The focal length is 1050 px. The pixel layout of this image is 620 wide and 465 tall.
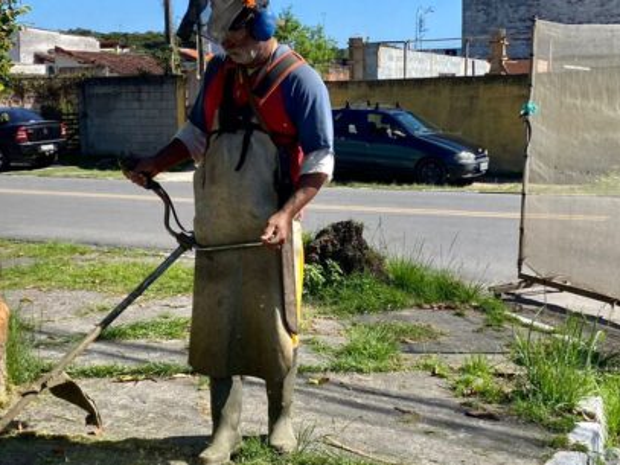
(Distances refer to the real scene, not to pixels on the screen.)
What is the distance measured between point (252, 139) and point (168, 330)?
105 inches

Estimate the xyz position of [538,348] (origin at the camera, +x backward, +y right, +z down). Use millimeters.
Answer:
(-5272, 1162, 589)

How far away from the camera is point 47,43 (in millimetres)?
60705

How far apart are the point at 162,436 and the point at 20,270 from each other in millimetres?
4695

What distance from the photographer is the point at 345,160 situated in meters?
20.1

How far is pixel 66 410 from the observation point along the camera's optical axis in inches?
184

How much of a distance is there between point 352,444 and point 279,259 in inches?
36.8

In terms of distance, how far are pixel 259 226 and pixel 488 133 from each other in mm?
19207

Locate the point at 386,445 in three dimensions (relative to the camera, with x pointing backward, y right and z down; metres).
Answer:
(-4.34, 0.32, 0.89)

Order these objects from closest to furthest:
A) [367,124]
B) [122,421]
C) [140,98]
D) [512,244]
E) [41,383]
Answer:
1. [41,383]
2. [122,421]
3. [512,244]
4. [367,124]
5. [140,98]

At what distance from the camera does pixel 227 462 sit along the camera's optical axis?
157 inches

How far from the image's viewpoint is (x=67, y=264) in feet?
29.6

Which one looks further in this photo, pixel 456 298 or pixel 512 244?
pixel 512 244

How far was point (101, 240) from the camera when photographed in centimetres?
1175

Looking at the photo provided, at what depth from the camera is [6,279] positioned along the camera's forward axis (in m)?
8.22

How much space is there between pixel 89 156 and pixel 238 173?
23.7 metres

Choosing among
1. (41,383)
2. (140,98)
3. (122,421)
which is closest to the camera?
(41,383)

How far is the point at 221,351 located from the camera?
13.1ft

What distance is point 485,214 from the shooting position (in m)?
13.7

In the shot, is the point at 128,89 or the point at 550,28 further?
the point at 128,89

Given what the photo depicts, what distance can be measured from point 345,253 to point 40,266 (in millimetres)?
2855

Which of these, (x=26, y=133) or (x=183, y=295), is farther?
(x=26, y=133)

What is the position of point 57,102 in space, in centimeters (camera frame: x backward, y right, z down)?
(-2832, -675, -346)
